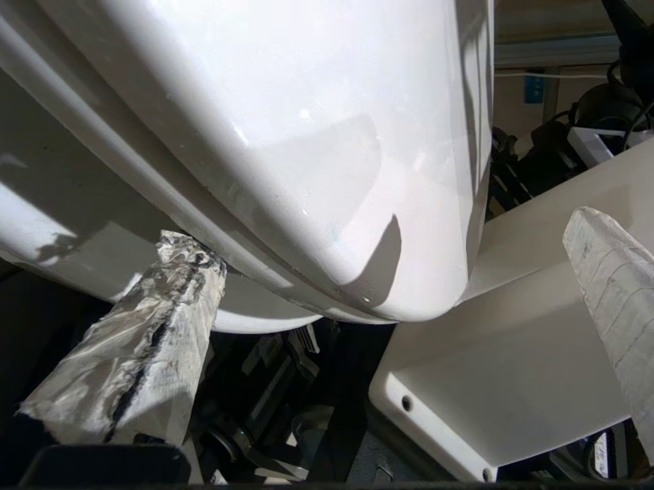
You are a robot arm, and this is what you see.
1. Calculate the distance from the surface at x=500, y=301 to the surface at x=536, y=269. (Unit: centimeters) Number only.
3.2
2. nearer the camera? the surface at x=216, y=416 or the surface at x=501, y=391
surface at x=501, y=391
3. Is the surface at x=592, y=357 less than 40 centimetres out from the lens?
yes
